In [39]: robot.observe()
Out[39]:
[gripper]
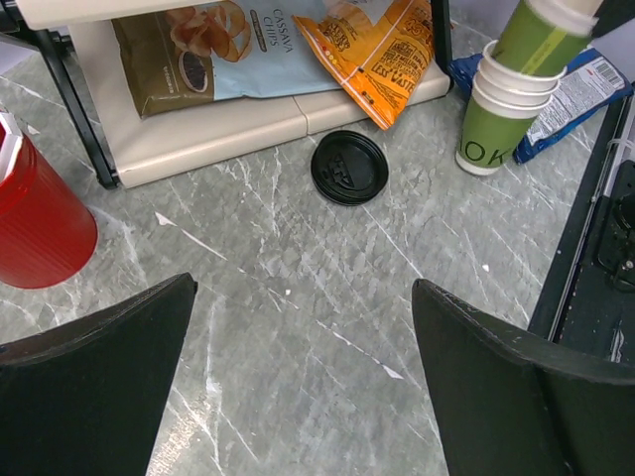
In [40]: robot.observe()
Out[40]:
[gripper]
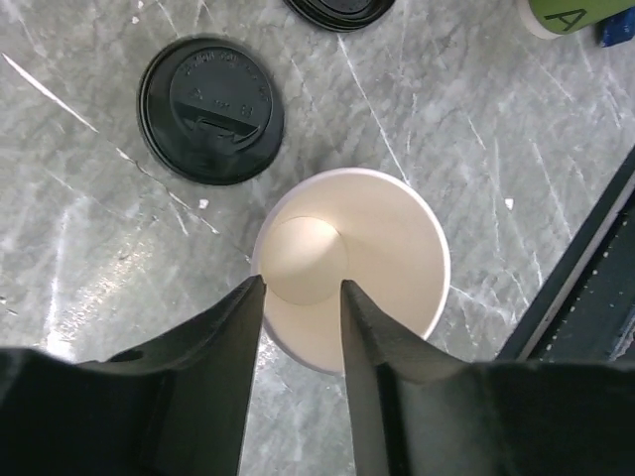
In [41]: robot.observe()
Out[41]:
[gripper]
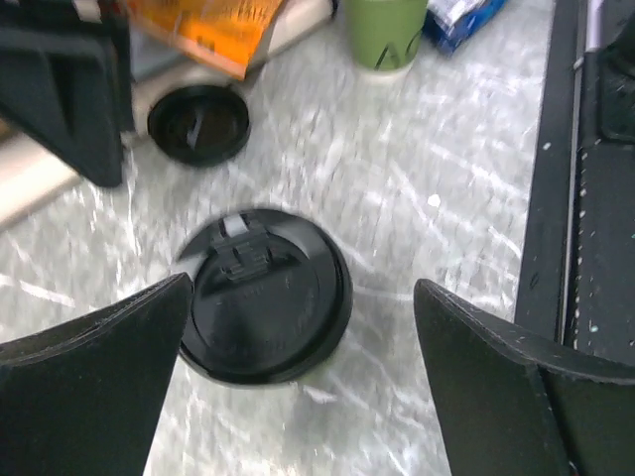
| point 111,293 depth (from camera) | 320 millimeters |
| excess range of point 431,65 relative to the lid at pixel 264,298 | 223 millimeters |
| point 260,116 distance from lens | 393 millimeters |
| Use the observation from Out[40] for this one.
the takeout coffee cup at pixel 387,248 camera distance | 222 millimeters |
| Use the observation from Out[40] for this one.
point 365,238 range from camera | 242 millimeters |
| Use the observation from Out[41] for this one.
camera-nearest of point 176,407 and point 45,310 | point 176,407 |
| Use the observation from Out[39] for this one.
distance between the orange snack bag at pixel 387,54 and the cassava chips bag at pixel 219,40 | 217 millimeters |
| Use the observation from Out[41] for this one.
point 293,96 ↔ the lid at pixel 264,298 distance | 287 millimeters |
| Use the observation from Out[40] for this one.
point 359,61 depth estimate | 284 millimeters |
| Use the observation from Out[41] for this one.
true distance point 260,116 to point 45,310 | 260 millimeters |
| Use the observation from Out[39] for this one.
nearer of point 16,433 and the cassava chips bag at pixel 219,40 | point 16,433 |
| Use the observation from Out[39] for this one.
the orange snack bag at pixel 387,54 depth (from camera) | 514 millimeters |
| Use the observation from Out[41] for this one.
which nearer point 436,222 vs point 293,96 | point 436,222 |
